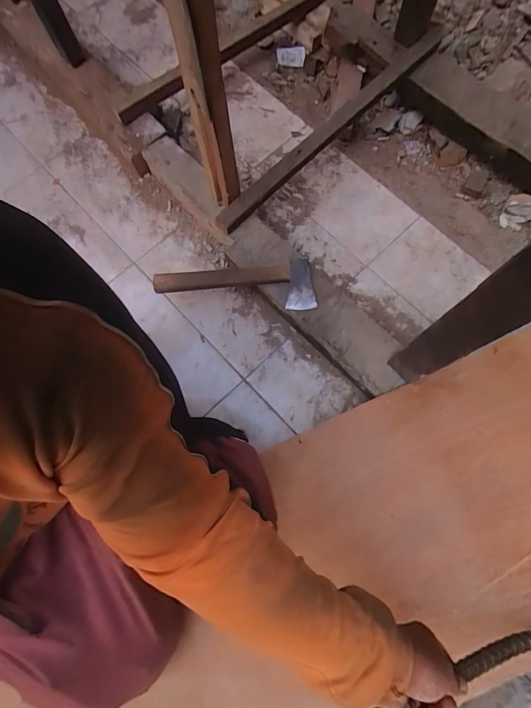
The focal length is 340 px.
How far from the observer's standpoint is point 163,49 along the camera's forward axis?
3.725 feet

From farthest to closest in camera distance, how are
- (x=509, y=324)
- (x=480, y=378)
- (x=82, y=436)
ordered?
(x=480, y=378) > (x=509, y=324) > (x=82, y=436)

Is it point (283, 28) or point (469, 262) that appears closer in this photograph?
point (469, 262)

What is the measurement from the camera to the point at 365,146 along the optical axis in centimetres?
98.6

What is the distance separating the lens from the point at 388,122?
3.268 feet

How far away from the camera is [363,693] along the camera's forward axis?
0.31 m

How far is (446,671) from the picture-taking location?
344 mm

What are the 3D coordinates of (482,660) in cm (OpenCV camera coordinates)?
(25.5, 36.0, 40.4)

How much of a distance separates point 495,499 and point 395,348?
306 millimetres

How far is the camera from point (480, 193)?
928 millimetres

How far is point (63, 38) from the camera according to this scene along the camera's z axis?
92.5 cm

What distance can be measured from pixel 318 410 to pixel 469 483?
11.94 inches

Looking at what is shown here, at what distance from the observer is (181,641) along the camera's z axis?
0.56 meters

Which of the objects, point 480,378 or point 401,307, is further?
point 401,307

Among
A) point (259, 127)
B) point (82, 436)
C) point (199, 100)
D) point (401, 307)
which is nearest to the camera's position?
point (82, 436)

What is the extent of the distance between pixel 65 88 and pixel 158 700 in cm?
142.3

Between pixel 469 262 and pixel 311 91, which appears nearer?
pixel 469 262

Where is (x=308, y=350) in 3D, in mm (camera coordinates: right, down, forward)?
(100, -7, 795)

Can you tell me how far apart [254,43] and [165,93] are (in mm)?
488

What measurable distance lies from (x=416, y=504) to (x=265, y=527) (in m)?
0.35

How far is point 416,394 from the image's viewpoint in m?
0.66

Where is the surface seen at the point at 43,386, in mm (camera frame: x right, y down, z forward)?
(-109, 16, 168)

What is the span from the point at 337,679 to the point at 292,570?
10.2 centimetres
